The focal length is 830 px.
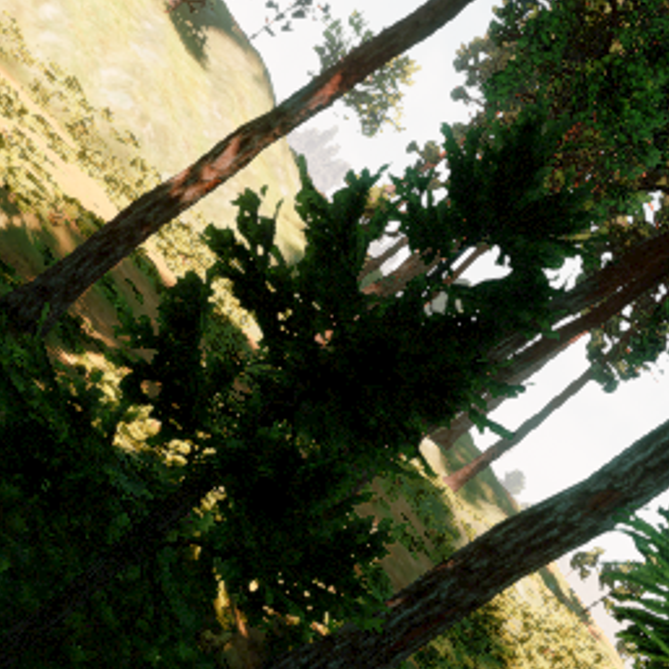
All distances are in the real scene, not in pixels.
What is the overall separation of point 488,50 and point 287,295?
65.8 metres

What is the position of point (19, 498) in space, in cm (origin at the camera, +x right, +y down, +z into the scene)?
(-328, 176, 881)

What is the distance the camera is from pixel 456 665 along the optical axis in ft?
66.2

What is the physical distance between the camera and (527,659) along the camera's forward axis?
84.1 ft

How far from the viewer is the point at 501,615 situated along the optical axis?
28.2 meters

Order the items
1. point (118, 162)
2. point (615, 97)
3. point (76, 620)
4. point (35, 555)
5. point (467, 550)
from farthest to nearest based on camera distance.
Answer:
1. point (118, 162)
2. point (615, 97)
3. point (467, 550)
4. point (35, 555)
5. point (76, 620)

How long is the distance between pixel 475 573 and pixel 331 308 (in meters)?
5.50

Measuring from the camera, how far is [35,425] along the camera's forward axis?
5.44 metres

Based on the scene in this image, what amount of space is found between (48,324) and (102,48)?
29.7 m

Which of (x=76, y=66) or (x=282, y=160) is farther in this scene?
(x=282, y=160)

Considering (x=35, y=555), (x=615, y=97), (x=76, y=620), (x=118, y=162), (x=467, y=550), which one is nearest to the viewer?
(x=76, y=620)

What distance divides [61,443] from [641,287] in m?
18.3

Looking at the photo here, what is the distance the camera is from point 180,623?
9.24 m

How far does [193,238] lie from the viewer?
33.9m

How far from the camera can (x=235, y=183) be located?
42807 millimetres

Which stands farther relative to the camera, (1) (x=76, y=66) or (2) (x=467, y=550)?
(1) (x=76, y=66)

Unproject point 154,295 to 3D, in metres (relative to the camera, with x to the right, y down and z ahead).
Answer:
(-4.80, -0.95, 23.03)

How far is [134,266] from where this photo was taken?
22683 mm

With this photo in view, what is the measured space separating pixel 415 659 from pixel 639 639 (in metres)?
17.5

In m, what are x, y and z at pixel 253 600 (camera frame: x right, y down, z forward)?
(-0.61, 2.08, 6.34)

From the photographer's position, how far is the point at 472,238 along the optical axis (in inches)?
249

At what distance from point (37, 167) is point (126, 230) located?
393 inches
